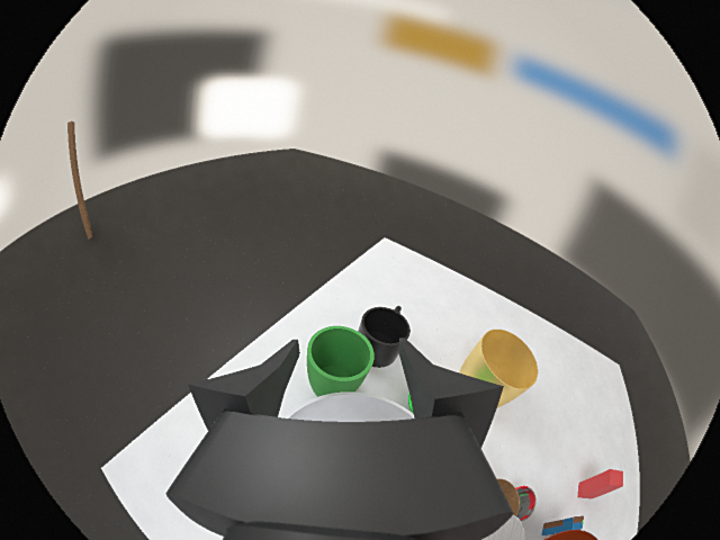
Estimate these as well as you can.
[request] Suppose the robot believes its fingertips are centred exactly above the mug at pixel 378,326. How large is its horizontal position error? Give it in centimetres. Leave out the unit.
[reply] 13
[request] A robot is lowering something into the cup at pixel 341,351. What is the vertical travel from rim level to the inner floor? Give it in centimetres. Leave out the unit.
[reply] 8
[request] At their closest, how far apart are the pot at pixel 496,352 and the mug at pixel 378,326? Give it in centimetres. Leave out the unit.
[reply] 10
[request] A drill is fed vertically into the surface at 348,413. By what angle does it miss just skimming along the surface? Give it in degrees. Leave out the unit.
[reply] 46
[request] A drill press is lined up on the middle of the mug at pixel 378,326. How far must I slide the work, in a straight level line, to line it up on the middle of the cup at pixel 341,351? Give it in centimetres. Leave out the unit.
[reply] 9
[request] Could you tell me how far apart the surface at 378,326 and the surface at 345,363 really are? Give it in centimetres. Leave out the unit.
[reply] 9
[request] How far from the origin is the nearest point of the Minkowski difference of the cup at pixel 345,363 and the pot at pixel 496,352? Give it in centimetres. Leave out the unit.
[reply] 16
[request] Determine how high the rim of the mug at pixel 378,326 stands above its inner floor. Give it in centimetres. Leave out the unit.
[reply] 5
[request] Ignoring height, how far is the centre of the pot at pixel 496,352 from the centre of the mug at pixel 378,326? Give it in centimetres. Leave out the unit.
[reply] 20
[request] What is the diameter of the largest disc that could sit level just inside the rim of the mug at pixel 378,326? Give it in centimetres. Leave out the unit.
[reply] 6
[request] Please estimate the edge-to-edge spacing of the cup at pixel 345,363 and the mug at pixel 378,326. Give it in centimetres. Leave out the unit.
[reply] 2
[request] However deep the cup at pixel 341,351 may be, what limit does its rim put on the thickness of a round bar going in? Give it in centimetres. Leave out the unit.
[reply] 6
